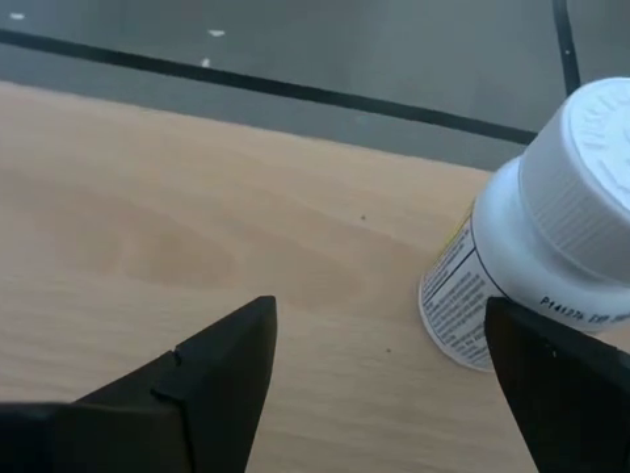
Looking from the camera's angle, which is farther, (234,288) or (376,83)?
(376,83)

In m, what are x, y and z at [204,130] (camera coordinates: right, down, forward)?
(-0.053, -0.051, 0.209)

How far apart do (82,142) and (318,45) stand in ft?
5.263

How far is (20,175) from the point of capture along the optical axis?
0.191m

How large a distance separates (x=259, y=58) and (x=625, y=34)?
193.0 centimetres

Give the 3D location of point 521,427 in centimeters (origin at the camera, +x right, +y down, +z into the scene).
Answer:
(4.4, 4.1, 8.7)

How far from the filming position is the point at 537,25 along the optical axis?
1.987 metres

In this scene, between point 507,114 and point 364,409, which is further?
point 507,114

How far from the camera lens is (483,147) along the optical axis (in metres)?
1.474

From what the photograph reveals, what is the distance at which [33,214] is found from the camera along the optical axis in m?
0.183

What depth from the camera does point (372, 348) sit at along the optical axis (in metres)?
0.161

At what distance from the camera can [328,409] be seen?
15.0 cm

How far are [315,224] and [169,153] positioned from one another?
76 millimetres

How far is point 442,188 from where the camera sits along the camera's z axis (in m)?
0.200

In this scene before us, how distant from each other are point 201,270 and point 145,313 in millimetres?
26

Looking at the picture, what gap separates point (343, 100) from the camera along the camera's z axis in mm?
1525

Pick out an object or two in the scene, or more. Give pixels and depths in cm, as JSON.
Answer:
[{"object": "white bottle", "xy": [587, 237], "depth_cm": 8.2}]

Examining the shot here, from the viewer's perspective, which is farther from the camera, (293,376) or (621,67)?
(621,67)
